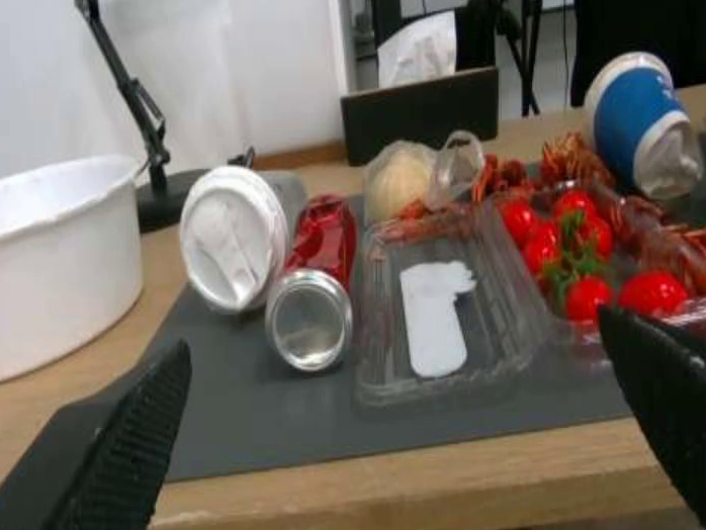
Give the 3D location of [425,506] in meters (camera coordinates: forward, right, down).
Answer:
(0.232, 0.034, 0.086)

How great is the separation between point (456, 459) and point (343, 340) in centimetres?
9.7

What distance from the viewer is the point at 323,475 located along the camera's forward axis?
250 mm

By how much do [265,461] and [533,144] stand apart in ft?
1.87

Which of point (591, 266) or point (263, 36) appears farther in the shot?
point (263, 36)

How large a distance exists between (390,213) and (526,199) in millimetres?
126

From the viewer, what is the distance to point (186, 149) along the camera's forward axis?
0.86 metres

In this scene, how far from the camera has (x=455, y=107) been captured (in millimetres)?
742

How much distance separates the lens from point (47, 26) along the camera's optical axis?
2.663 feet

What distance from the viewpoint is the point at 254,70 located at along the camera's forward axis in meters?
0.79

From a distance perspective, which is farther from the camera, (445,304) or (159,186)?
(159,186)

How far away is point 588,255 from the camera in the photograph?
35.0 cm

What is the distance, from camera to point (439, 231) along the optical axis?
452mm

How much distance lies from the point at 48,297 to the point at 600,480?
1.263 ft

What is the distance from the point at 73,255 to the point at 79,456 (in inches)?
13.95

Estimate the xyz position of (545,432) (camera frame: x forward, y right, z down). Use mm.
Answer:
(249, 97, 64)

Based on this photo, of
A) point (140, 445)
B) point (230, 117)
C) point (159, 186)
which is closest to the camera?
point (140, 445)

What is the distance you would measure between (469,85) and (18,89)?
0.74m

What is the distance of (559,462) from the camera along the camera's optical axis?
0.759 feet

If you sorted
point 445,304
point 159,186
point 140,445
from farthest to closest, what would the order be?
point 159,186 > point 445,304 > point 140,445

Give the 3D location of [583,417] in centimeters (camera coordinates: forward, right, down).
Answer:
(25.0, 11.7, 5.8)

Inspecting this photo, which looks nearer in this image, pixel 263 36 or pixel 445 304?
pixel 445 304

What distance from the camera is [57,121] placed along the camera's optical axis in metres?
0.85
